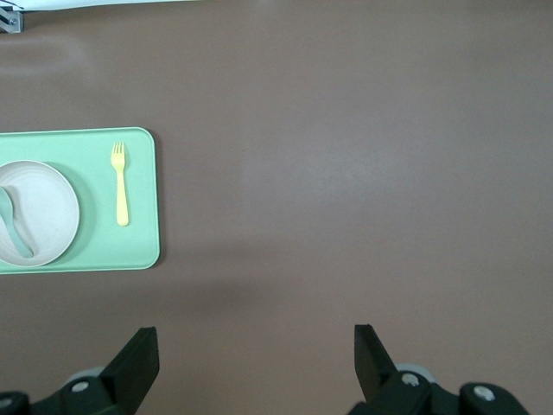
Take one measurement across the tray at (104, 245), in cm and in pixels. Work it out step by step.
True size ≈ 26.5 cm
Opposite edges: (75, 131), (80, 270)
Size in pixels = √((80 - 75)² + (270 - 131)²) = 139 px
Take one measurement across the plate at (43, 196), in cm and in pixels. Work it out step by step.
True size ≈ 19.4 cm
Opposite edges: (39, 162), (39, 265)
Size in pixels = 265 - 162 = 103 px
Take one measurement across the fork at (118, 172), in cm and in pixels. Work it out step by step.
True size ≈ 15.8 cm
Opposite edges: (117, 142), (121, 225)
Size in pixels = √((121 - 117)² + (225 - 142)²) = 83 px
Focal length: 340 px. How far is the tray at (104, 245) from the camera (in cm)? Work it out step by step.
Distance from the camera = focal length · true size / size in pixels = 340 · 26.5 / 139 = 64.8 cm
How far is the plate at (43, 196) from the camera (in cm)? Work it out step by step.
Distance from the camera = focal length · true size / size in pixels = 340 · 19.4 / 103 = 64.0 cm
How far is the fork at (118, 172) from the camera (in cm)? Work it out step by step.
Distance from the camera = focal length · true size / size in pixels = 340 · 15.8 / 83 = 64.7 cm
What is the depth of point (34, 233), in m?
0.63
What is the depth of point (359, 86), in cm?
61.5
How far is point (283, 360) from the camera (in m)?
0.63
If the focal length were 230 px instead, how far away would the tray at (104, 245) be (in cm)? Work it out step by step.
Distance from the camera = focal length · true size / size in pixels = 230 · 26.5 / 139 = 43.8 cm
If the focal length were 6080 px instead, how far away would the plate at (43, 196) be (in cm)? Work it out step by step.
Distance from the camera = focal length · true size / size in pixels = 6080 · 19.4 / 103 = 1145.2 cm
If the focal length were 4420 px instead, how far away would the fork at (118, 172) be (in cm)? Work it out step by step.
Distance from the camera = focal length · true size / size in pixels = 4420 · 15.8 / 83 = 841.4 cm
